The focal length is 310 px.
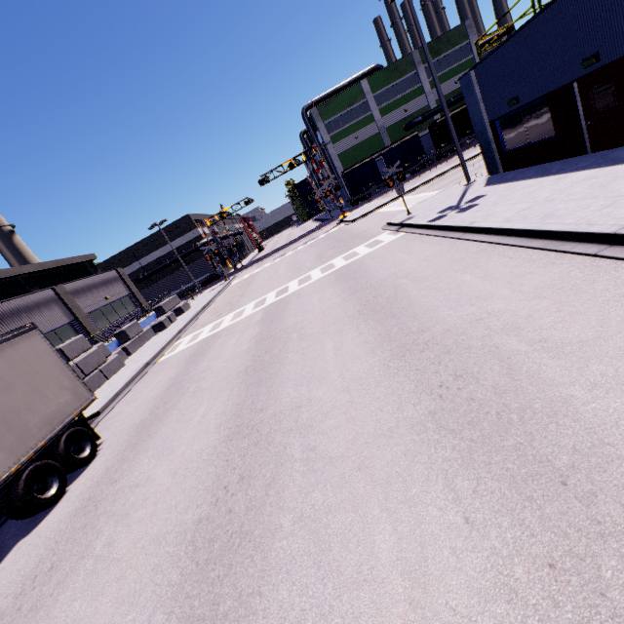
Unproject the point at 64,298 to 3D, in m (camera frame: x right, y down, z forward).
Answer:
(-17.23, -0.92, 21.75)

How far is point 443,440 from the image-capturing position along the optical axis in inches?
151

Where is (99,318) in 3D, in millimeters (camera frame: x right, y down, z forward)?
(-16642, 497, 24484)

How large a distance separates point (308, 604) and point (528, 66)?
17.1 m

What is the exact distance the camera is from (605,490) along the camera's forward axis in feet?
8.65

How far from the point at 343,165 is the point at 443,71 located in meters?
18.7

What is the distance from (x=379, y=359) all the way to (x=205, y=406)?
4.96 m

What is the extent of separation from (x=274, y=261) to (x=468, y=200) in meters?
23.8

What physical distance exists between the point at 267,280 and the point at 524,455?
72.3ft

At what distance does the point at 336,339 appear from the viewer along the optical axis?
316 inches

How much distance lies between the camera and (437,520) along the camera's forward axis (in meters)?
3.07

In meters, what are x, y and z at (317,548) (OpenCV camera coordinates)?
(0.06, 2.58, 3.40)

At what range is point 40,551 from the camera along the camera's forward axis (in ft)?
19.5

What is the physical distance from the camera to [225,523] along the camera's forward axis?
435 centimetres

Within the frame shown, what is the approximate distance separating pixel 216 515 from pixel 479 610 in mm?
3520

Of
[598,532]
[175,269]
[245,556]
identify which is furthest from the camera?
[175,269]

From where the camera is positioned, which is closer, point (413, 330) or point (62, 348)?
point (413, 330)

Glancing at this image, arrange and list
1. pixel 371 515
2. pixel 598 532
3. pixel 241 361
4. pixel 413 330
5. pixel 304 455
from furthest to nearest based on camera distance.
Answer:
pixel 241 361 → pixel 413 330 → pixel 304 455 → pixel 371 515 → pixel 598 532

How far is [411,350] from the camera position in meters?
5.93

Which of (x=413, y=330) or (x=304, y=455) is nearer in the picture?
(x=304, y=455)

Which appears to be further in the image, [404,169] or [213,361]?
[404,169]

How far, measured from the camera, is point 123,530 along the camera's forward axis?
208 inches

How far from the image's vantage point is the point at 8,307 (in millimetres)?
17969
